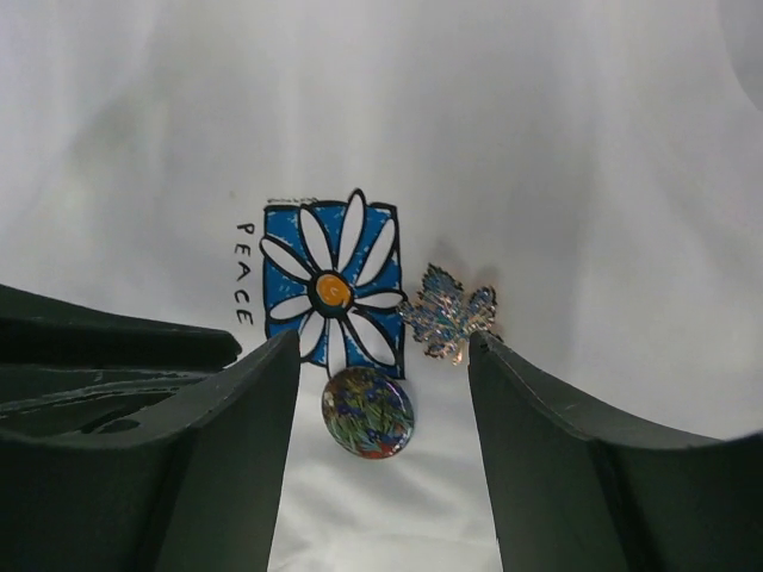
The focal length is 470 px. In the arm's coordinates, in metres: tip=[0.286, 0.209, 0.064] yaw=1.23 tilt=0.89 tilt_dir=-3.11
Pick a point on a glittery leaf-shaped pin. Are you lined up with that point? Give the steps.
Glittery leaf-shaped pin: pixel (446, 316)
Spot straight below the gripper: (427, 323)
Offset right in the picture: about 0.007 m
Offset up in the picture: about 0.004 m
Picture right, in the arm's axes = (cos(yaw), sin(yaw)) = (cos(1.23), sin(1.23)) = (0.334, 0.942)
Picture up, in the arm's axes = (-sin(yaw), cos(yaw)) = (-0.942, 0.334)
Move = offset right * picture right + offset up * picture up = 0.007 * (0.334, 0.942) + 0.004 * (-0.942, 0.334) = (-0.001, 0.008) m
Goal = tip + move = (0.286, 0.209) + (-0.001, 0.008) = (0.285, 0.217) m
Distance to move = sqrt((-0.001)^2 + 0.008^2) = 0.008 m
Lined up (within 0.02 m)? 0.008 < 0.02, so yes
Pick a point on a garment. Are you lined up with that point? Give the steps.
Garment: pixel (563, 149)
Spot straight below the gripper: (427, 323)
Offset right in the picture: about 0.049 m
Offset up in the picture: about 0.064 m
Picture right, in the arm's axes = (cos(yaw), sin(yaw)) = (cos(1.23), sin(1.23)) = (0.334, 0.942)
Picture up, in the arm's axes = (-sin(yaw), cos(yaw)) = (-0.942, 0.334)
Move = offset right * picture right + offset up * picture up = 0.049 * (0.334, 0.942) + 0.064 * (-0.942, 0.334) = (-0.044, 0.068) m
Goal = tip + move = (0.286, 0.209) + (-0.044, 0.068) = (0.242, 0.277) m
Distance to move = sqrt((-0.044)^2 + 0.068^2) = 0.081 m
Lined up (within 0.02 m)? 0.081 >= 0.02, so no
